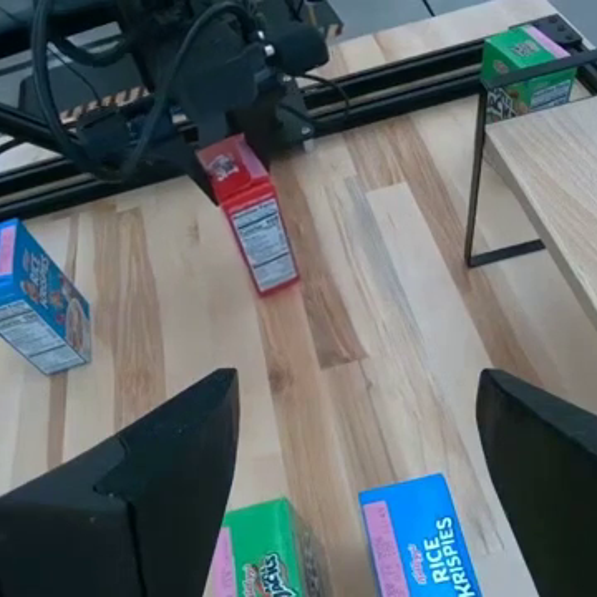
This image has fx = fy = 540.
If a printed copy of the photo were rotated by 180 degrees once, where would the blue cereal box seen at 19,292 be, right or left?
a. right
b. left
a
To drag the green box seen at 516,48 away from the centre of the photo, which way should it be pulled, left or right?
a. right
b. left
a
Would cropping away the left half of the photo leave the blue cereal box seen at 19,292 in it?
a. yes
b. no
b
